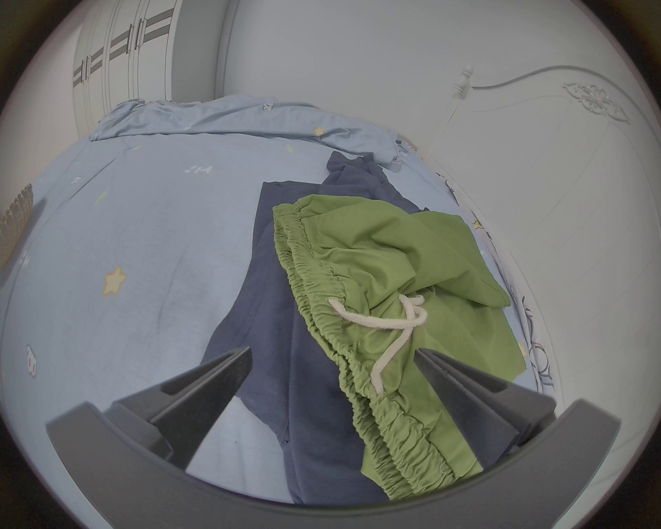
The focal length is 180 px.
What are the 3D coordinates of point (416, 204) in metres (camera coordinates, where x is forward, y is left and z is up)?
(0.381, -0.202, 0.140)

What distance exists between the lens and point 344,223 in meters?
0.17

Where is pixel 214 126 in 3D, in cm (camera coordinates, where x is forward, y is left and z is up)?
(36.7, 32.2, 38.7)

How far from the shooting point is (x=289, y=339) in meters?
0.14

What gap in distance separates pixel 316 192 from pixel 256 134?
331mm

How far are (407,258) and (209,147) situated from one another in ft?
1.52

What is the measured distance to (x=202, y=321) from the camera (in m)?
0.13

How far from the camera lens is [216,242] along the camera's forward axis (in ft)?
0.60

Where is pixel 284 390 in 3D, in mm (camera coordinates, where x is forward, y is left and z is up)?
(110, 33, -90)

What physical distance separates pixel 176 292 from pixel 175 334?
4.2 cm

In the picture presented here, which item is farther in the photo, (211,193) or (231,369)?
(211,193)

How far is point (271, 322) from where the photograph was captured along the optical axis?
5.62 inches

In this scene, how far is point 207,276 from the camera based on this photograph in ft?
0.52

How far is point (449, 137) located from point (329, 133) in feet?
1.90

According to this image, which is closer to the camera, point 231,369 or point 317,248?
point 231,369

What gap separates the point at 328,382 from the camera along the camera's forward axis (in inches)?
4.73

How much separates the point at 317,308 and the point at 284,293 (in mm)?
62

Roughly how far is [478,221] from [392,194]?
0.35m

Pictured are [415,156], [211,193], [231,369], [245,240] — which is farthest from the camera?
[415,156]

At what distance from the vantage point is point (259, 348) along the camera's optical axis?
0.13 meters

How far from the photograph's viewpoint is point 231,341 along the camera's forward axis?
12.3 centimetres

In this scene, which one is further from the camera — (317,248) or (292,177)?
(292,177)

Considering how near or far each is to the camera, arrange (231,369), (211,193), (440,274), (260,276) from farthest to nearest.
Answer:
(211,193) > (260,276) > (440,274) > (231,369)
